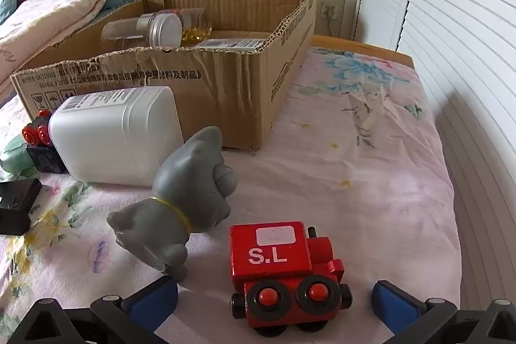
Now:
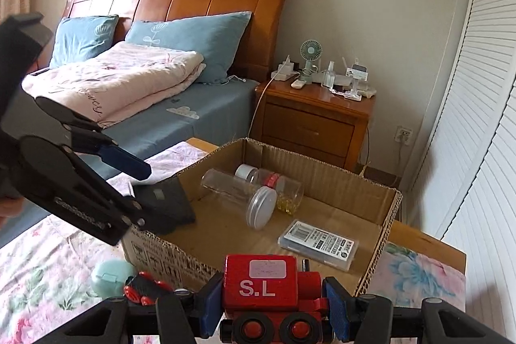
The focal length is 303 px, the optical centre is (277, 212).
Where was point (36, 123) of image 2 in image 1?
out of view
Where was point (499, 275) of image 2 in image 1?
[456, 81]
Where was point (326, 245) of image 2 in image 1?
[241, 44]
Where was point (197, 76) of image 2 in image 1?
[104, 2]
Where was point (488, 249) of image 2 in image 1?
[437, 65]
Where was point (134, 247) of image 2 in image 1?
[35, 99]
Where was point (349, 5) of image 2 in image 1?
out of view
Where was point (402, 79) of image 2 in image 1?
out of view
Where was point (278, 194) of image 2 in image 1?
[184, 24]
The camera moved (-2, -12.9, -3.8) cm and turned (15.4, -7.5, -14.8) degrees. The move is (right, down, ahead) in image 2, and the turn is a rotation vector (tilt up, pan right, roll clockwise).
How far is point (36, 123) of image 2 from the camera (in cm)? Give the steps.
Match in image 1: out of view, so can't triangulate
Depth by eye ≈ 14.8 cm
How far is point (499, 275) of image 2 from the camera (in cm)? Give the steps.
Match in image 1: (456, 81)
Lens distortion: too large to triangulate
Depth by eye ≈ 40.7 cm
